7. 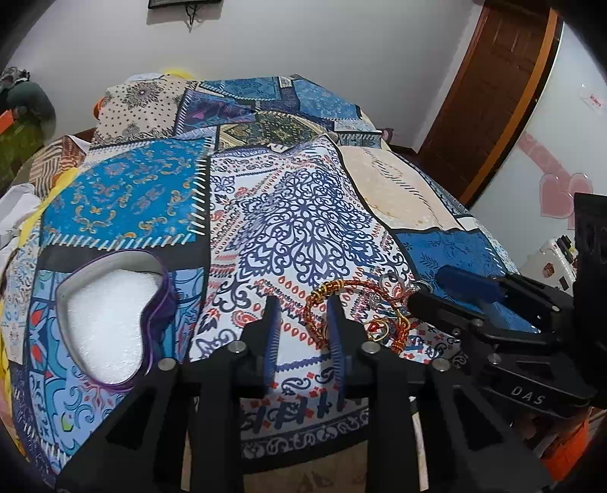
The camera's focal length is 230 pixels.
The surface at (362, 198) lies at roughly 0.238 metres from the camera.
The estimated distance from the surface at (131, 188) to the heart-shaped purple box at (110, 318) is 0.164 metres.
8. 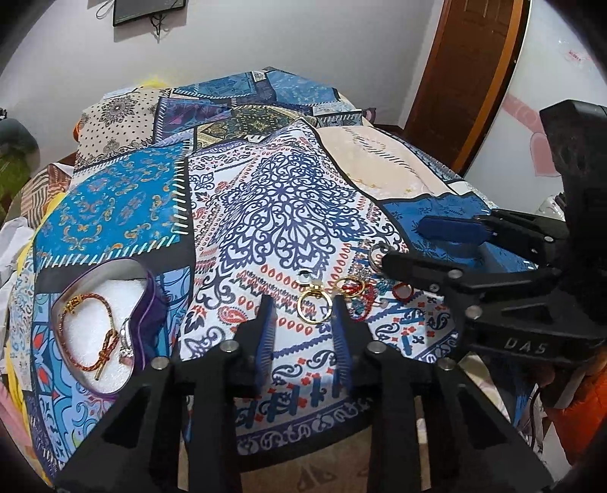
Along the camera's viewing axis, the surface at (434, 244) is 0.167 metres out.
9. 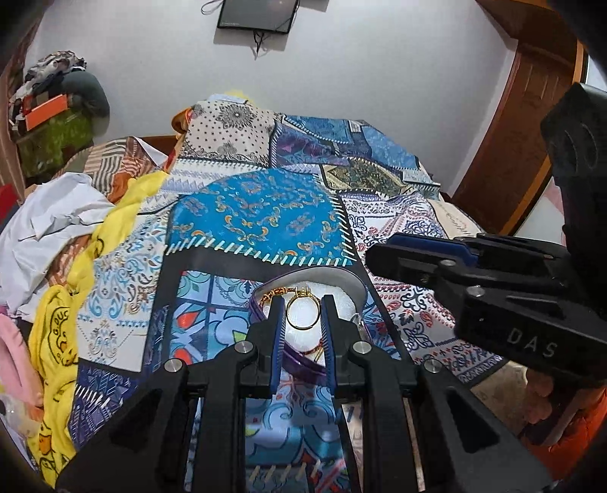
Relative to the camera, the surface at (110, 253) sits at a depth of 0.196 metres.
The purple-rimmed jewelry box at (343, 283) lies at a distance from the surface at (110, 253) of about 0.257 metres.
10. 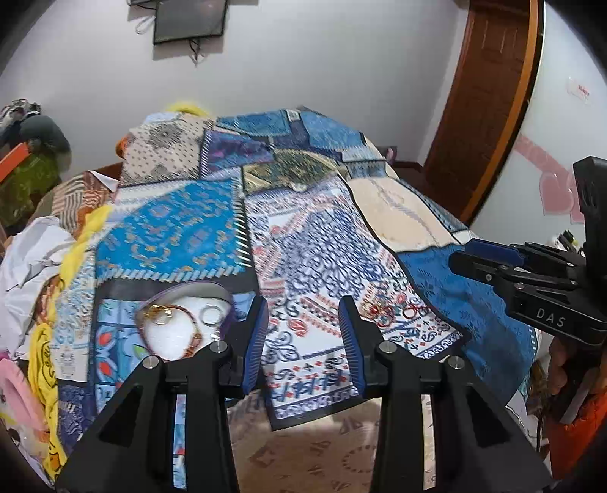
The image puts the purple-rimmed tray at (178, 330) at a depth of 0.179 metres.
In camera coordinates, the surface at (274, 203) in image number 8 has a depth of 0.166 metres.
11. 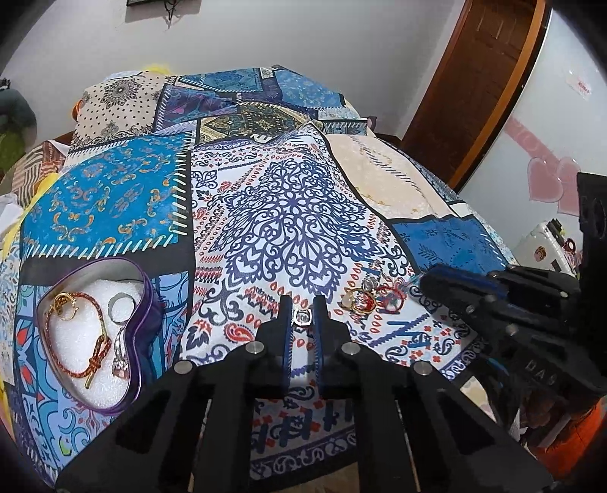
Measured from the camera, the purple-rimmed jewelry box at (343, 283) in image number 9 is 0.212 metres away.
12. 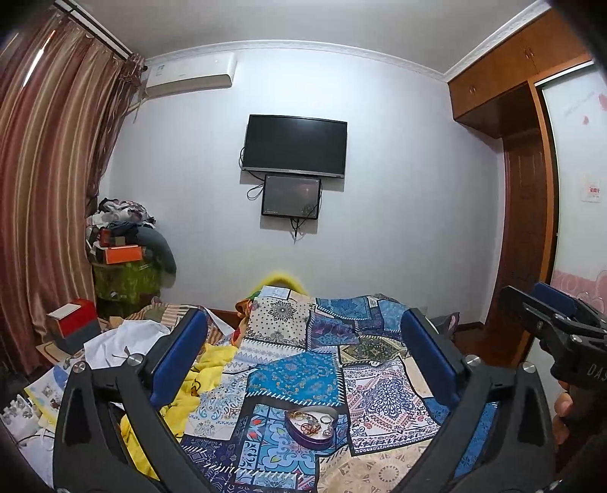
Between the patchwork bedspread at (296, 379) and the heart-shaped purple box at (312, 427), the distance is 0.172 metres.
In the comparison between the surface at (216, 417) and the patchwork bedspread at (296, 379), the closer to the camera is the surface at (216, 417).
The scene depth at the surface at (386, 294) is 1.803 metres.
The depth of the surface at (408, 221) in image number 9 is 0.309 metres.
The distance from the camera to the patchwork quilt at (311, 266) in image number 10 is 0.227 metres.
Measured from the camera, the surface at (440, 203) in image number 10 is 1.856 metres away.
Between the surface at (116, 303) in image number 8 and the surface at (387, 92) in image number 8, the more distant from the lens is the surface at (387, 92) in image number 8.
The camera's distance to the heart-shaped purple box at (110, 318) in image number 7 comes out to 0.110 metres.
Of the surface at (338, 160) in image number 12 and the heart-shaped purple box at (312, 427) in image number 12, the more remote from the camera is the surface at (338, 160) in image number 12.
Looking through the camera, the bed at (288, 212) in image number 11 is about 0.161 metres away.
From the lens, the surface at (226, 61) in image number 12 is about 1.372 metres away.
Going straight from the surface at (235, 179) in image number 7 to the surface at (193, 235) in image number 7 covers 0.089 metres.
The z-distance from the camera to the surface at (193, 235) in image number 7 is 0.200 metres.
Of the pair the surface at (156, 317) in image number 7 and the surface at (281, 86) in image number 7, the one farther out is the surface at (281, 86) in image number 7.
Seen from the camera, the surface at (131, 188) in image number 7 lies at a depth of 0.207 metres.
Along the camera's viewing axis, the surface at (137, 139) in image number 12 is 1.551 metres out.
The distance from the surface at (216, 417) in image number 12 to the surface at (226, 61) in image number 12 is 2.145 metres.
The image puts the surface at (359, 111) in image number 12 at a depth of 1.616 metres.
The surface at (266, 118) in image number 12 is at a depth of 1.533 metres.
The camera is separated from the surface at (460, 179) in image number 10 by 1.590 metres.
